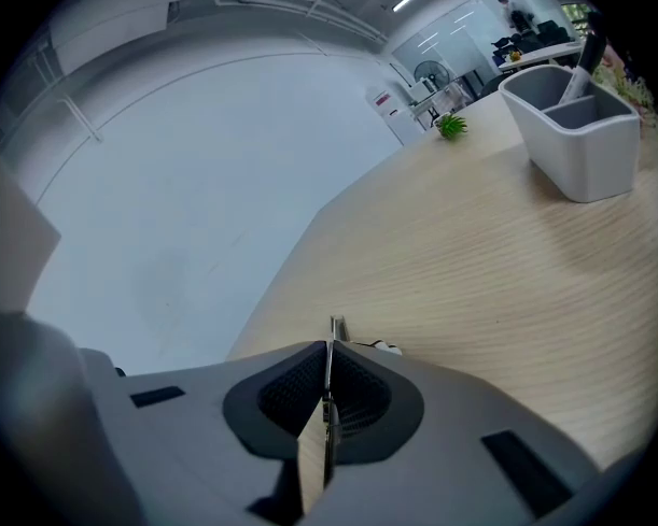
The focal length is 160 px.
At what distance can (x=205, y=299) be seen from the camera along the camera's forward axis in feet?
1.954

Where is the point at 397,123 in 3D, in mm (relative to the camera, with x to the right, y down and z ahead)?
(868, -1748, 1576)

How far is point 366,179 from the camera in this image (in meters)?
0.599

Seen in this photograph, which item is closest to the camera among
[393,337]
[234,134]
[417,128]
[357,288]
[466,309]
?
[466,309]

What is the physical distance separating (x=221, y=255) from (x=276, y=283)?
1.086ft

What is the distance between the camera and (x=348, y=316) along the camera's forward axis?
195 mm

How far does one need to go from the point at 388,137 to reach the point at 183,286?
91.50 inches

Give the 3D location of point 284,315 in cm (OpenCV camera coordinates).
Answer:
(-9.4, 11.3, 33.2)

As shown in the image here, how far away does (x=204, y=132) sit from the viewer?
61.2 centimetres

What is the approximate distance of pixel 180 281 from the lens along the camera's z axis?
54.6 centimetres

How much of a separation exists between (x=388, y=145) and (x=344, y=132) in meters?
0.679

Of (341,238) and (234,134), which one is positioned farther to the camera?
(234,134)

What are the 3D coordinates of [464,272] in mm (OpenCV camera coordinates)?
(118, 8, 118)

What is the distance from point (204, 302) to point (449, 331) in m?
0.808

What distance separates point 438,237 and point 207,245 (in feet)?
2.655

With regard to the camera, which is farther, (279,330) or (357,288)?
(279,330)

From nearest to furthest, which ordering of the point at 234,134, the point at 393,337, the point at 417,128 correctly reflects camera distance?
the point at 393,337 < the point at 234,134 < the point at 417,128

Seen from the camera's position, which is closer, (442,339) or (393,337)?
(442,339)

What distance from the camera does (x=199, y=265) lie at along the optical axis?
598 mm

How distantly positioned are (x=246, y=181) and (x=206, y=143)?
330mm

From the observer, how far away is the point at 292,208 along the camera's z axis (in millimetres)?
864

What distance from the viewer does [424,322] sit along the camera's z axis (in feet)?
0.396

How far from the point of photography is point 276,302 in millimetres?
427
